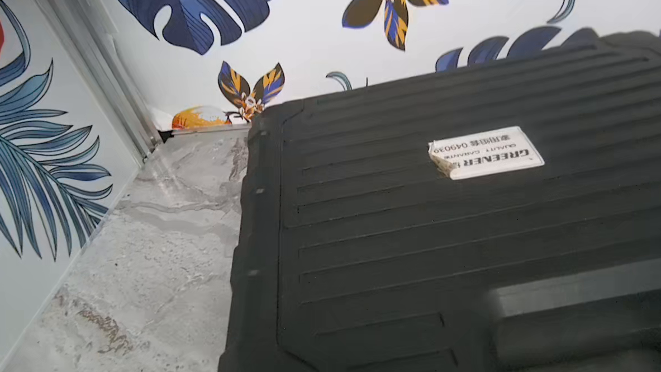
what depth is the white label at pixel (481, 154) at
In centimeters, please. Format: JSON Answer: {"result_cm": 24.7}
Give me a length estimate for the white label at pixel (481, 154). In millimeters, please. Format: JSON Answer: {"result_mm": 66}
